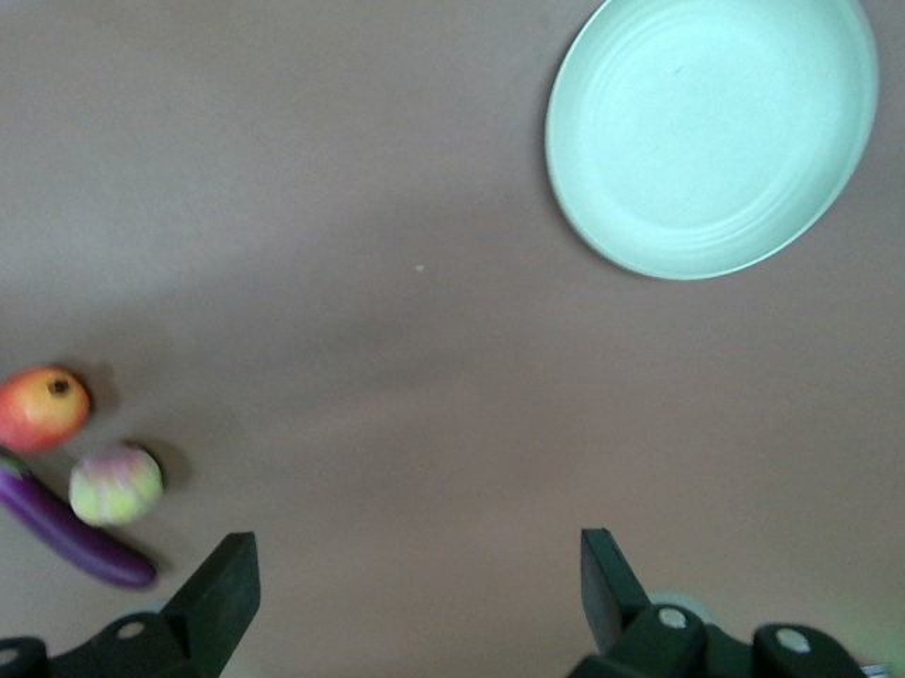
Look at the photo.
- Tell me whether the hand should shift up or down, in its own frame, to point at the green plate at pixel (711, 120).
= up
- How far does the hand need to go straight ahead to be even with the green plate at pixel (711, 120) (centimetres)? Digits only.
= 26.9
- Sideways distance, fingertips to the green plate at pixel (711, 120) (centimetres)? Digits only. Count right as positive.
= +20.7
